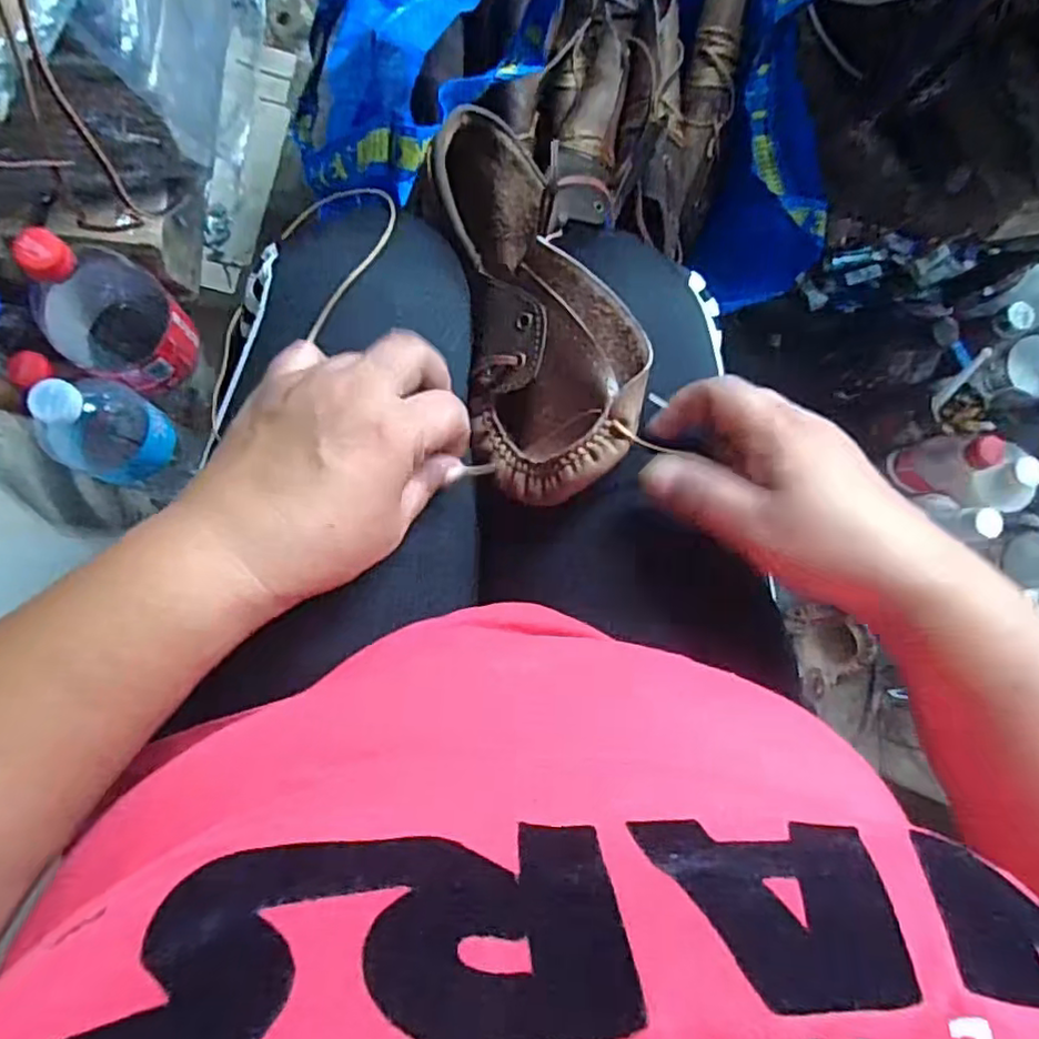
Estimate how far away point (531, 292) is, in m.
0.34
